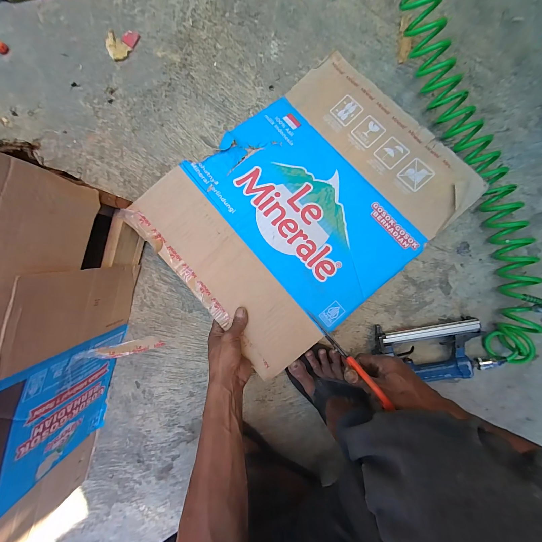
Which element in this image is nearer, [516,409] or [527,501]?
[527,501]

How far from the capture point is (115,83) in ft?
1.871

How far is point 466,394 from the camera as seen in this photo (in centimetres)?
52.6

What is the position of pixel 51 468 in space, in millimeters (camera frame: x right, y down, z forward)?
(-396, 356, 465)

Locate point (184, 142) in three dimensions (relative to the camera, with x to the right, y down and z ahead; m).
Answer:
(-0.186, -0.275, 0.558)

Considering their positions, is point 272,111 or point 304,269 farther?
point 272,111

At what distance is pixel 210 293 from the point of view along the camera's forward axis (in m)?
0.479

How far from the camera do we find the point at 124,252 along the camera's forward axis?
1.662 ft

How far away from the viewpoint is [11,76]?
1.939 feet

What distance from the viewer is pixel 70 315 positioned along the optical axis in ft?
1.313

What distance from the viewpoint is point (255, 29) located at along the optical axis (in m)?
0.534

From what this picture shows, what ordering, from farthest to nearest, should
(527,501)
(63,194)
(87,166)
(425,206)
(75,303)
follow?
(87,166) → (425,206) → (75,303) → (63,194) → (527,501)

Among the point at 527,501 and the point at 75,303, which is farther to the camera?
the point at 75,303

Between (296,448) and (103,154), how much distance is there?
76.5 centimetres

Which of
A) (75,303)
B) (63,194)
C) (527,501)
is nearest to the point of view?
(527,501)

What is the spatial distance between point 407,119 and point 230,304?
472 millimetres

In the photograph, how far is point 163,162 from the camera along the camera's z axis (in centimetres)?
56.4

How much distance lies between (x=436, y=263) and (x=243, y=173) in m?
0.418

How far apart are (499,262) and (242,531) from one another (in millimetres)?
602

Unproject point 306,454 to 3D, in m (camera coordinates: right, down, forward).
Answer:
(0.075, 0.393, 0.551)

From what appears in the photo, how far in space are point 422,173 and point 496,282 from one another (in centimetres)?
26.1

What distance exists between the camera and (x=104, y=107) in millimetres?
572

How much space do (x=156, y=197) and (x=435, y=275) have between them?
55.6 cm
